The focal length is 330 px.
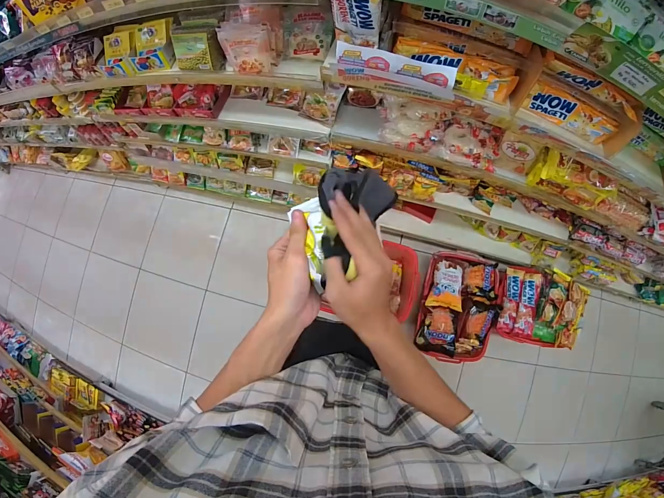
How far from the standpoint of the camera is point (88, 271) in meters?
1.288

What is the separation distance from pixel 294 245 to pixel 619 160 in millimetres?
657

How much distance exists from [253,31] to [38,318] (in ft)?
5.604

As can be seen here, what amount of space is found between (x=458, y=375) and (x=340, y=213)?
3.709 ft

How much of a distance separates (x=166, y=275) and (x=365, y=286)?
1203 mm

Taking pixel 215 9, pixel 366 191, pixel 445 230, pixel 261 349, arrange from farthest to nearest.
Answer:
pixel 445 230 → pixel 215 9 → pixel 366 191 → pixel 261 349

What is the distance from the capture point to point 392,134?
2.431ft

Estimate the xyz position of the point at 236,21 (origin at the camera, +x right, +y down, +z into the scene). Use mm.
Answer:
(-190, -462, 534)

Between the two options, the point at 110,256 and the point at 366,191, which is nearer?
the point at 366,191

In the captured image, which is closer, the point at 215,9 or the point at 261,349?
the point at 261,349

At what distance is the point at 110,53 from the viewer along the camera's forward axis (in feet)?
1.929

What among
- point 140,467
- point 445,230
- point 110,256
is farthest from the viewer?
point 110,256

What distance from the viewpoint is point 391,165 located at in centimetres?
93.3

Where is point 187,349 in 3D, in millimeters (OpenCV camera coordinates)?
(-590, 411, 1224)

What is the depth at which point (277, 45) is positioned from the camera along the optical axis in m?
0.606

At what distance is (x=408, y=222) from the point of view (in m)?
1.263

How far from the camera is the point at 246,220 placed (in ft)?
4.611

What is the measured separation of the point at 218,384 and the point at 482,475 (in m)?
0.292

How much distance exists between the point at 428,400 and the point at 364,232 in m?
0.210

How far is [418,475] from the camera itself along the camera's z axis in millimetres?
213

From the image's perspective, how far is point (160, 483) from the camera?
17.1 cm

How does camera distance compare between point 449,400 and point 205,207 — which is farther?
point 205,207

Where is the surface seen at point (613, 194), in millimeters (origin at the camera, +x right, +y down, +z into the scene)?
(718, -143, 610)
